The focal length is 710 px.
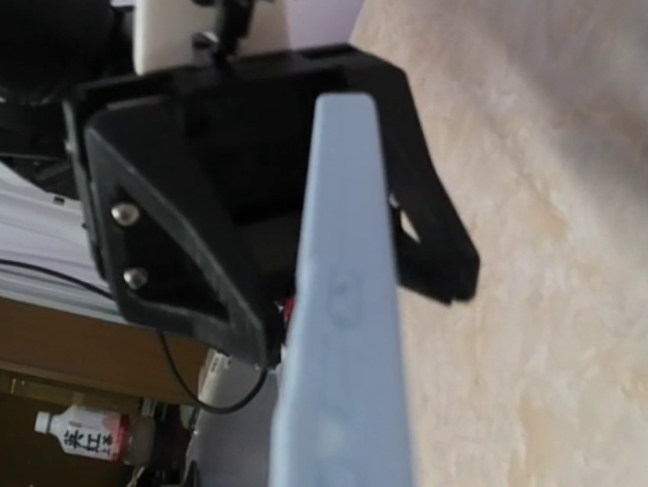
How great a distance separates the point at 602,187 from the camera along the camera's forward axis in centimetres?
24.8

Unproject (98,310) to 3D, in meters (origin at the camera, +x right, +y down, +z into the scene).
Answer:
(-0.283, 0.084, 0.864)

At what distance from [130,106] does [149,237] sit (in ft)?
0.121

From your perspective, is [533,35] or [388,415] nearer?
[388,415]

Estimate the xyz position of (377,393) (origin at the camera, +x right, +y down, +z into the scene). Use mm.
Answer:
(5, 14, 64)

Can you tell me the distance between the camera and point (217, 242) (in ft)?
0.530

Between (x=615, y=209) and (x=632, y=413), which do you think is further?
(x=615, y=209)

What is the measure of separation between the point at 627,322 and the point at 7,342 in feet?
5.513

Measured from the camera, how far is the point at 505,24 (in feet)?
1.164

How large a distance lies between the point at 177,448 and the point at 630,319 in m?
0.934

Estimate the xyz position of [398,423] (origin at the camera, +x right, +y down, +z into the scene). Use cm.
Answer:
(0.7, 1.6, 6.1)

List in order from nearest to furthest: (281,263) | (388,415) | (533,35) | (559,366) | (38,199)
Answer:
(388,415) → (281,263) → (559,366) → (533,35) → (38,199)

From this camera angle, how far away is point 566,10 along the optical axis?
0.297m

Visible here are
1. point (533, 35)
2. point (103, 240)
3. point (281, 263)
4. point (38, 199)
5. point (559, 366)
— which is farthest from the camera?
point (38, 199)

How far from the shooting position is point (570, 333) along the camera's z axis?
246 mm

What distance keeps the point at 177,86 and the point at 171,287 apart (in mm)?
58

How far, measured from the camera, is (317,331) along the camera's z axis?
2.82 inches

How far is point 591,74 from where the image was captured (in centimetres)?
26.9

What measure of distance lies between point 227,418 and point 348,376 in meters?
0.751

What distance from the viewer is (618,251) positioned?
23.1cm

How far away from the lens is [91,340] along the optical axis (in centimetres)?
169.7

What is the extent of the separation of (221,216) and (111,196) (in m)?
0.039

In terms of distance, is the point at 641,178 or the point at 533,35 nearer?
the point at 641,178
